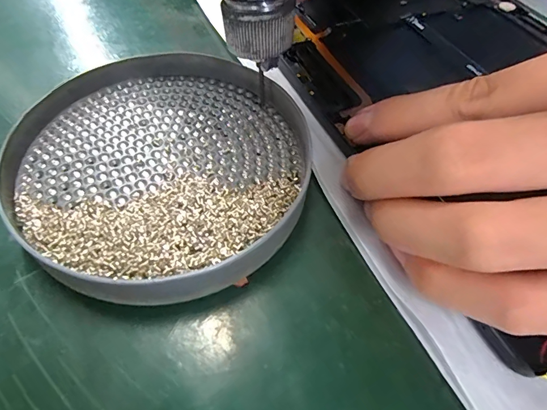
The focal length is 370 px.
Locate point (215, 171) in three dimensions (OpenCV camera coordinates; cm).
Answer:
(-2.3, -1.3, 14.5)

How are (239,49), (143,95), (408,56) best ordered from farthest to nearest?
(408,56) > (143,95) > (239,49)

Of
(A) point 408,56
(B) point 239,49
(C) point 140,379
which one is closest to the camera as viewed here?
(C) point 140,379

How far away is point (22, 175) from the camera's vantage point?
5.36 inches

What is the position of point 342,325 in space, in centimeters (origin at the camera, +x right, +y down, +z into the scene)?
(2.2, 3.9, 12.2)

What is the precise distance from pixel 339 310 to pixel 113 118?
0.123m

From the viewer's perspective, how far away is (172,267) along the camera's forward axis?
0.115 m

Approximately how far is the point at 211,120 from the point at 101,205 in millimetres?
61

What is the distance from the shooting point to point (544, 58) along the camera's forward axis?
0.120 meters

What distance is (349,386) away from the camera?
0.112 metres

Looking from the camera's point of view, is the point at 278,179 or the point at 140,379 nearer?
the point at 140,379

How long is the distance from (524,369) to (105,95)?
0.622ft

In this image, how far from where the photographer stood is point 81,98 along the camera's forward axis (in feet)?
0.537

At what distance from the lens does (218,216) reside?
0.425 ft

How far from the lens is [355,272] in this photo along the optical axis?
13.3cm

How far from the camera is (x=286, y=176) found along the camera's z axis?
14.5 cm

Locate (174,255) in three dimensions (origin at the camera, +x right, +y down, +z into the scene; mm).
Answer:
(-32, 16, 118)

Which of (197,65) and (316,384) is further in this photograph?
(197,65)

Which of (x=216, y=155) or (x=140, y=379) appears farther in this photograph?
(x=216, y=155)

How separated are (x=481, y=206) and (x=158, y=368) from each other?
99mm

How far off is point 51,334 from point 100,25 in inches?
7.30

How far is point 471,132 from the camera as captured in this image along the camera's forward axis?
97 mm

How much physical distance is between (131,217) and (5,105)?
0.111m
